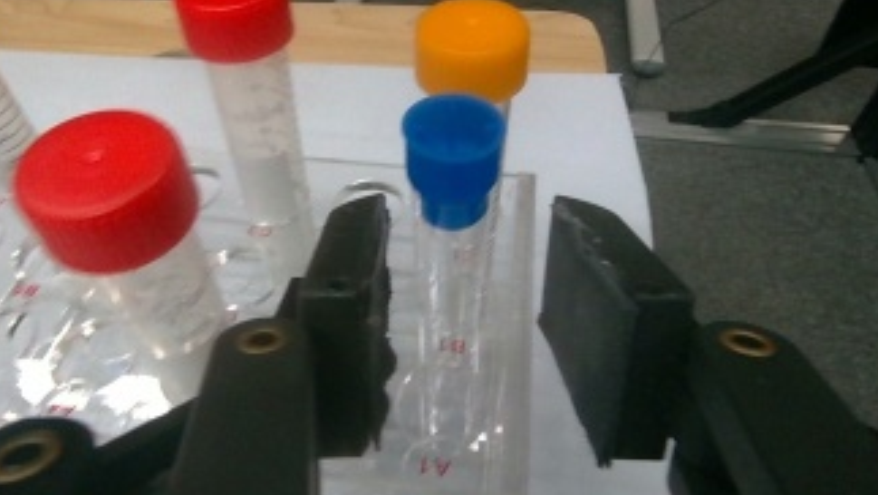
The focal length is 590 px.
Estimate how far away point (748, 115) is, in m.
1.126
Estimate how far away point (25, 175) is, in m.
0.073
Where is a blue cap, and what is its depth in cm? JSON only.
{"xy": [452, 126], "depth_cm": 7.6}
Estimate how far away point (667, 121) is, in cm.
119.3
